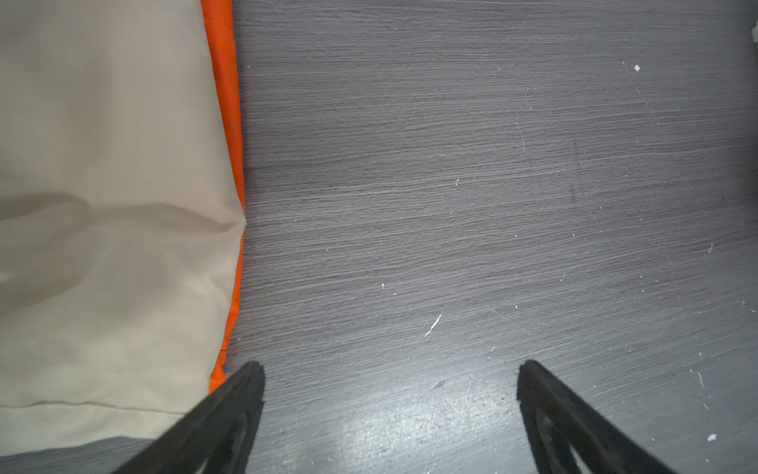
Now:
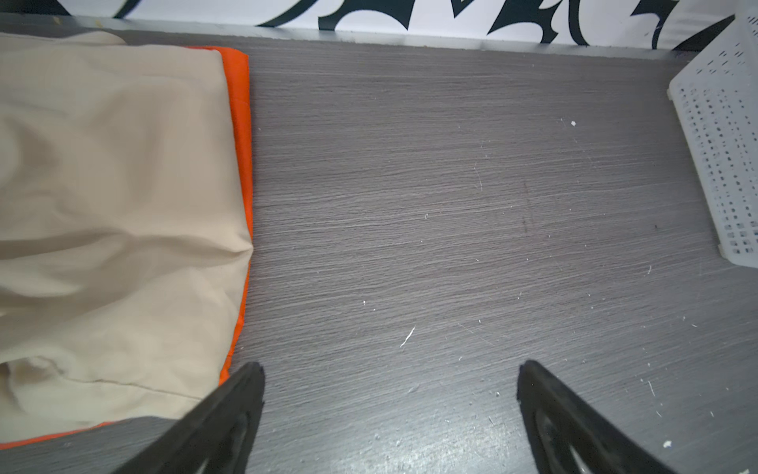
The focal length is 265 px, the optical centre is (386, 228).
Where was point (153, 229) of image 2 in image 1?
[111, 196]
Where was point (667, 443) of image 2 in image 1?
[712, 437]
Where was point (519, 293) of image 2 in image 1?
[562, 274]
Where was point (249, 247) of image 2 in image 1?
[241, 218]
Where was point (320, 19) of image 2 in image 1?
out of view
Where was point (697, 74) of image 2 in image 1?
out of view
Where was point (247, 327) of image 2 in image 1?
[244, 314]
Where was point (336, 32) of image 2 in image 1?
out of view
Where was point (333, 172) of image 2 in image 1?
[344, 124]
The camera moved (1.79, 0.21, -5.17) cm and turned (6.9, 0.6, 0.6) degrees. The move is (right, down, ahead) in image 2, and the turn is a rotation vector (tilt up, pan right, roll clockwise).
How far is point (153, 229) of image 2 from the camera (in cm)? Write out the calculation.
Same point in image 1: (111, 196)
Lens distortion: small
Without the rotation = (111, 196) rotated by (-6.9, -0.6, -0.6) degrees = (107, 231)
Parallax in x = 107 - 153 = -46 px
Pixels from centre = 107 - 386 = -279 px
Depth = (focal length * move right - pixels from centre * move ahead) / parallax = (265 * 1.79 - (-279) * (-5.17)) / (-46) = (474.35 - 1442.43) / (-46) = -968.08 / (-46) = 21.0 cm
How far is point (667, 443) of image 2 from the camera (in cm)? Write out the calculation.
Same point in image 1: (712, 437)
Lens distortion: small, but non-square pixels can throw off triangulation
Depth by eye: about 31.6 cm
